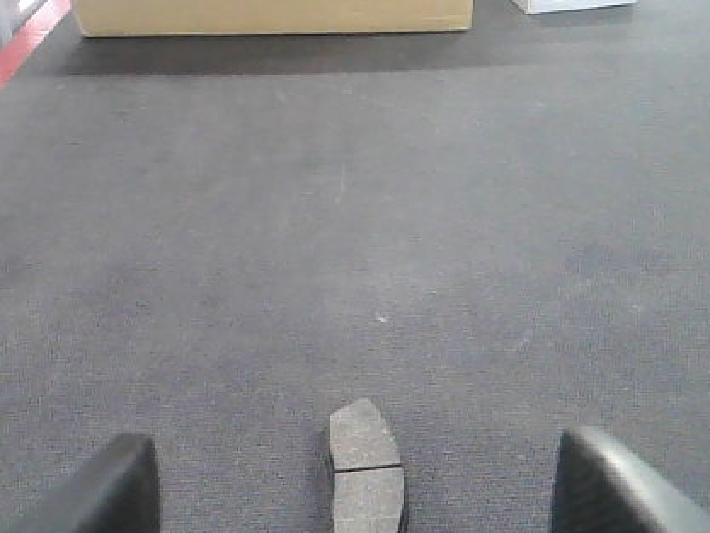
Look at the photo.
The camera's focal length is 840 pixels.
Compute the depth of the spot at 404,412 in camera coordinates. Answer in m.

0.450m

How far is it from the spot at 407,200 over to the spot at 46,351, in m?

0.286m

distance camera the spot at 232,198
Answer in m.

0.661m

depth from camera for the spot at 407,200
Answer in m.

0.649m

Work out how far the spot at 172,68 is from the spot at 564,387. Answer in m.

0.609m

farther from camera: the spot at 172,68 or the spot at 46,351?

The spot at 172,68

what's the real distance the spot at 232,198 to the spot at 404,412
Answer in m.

0.278m

